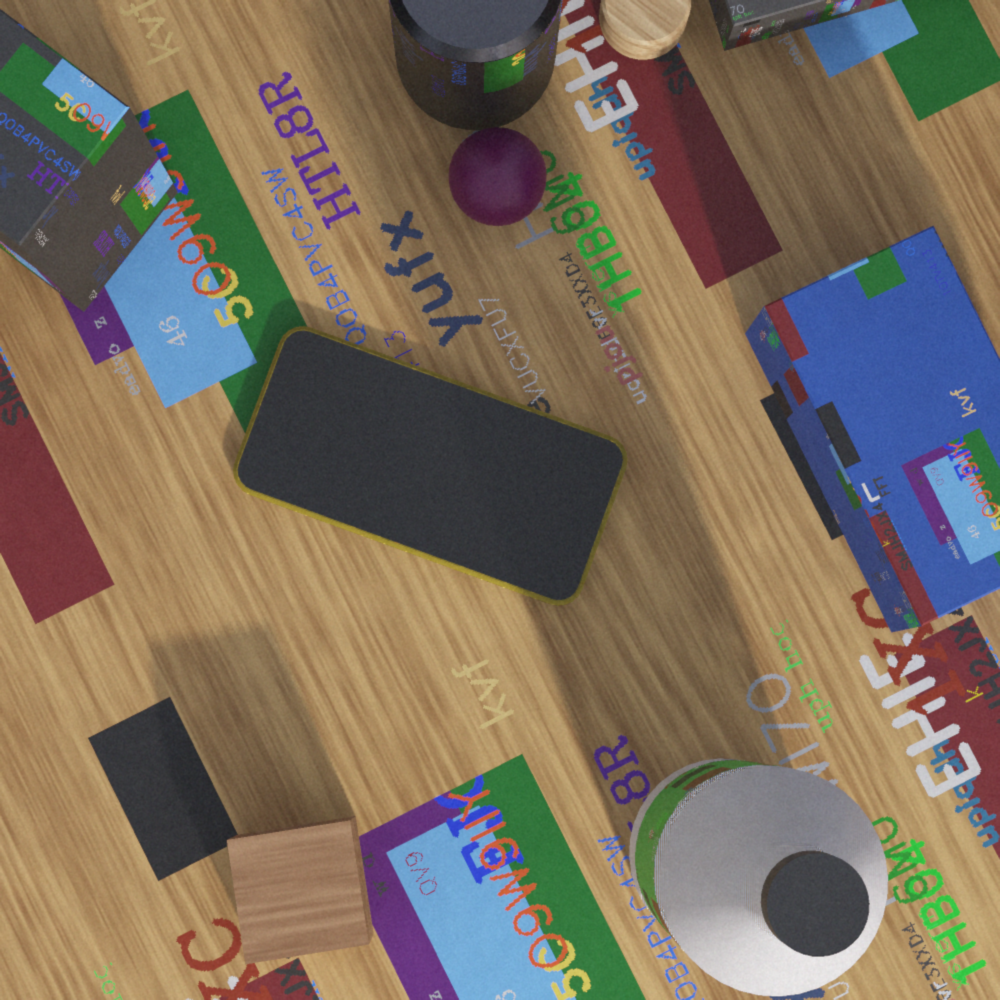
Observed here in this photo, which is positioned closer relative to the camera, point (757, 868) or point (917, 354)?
point (757, 868)

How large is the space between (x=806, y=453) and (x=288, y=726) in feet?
0.778

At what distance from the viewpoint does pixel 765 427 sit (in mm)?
1089

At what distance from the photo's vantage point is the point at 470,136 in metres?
1.070

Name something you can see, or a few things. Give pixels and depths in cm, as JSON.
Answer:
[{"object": "ball", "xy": [497, 176], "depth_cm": 105.6}, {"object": "bottle", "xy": [760, 873], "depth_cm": 81.0}]

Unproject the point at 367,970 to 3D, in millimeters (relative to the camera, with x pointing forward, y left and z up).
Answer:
(1070, 53, -189)

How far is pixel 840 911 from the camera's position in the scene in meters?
0.775

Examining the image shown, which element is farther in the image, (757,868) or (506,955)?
(506,955)

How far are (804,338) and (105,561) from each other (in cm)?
29.7

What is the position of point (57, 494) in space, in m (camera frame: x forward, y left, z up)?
(1.084, 0.180, 0.002)

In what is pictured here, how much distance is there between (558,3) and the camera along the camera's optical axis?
0.982 meters

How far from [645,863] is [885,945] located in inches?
5.96

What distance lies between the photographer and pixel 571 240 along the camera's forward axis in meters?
1.095

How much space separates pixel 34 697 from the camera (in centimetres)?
107.7

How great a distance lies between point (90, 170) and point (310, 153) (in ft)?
0.530

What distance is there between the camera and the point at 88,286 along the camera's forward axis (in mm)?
1067

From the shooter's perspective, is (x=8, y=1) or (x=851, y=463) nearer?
(x=851, y=463)

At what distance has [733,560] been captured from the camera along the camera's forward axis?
108.4 cm
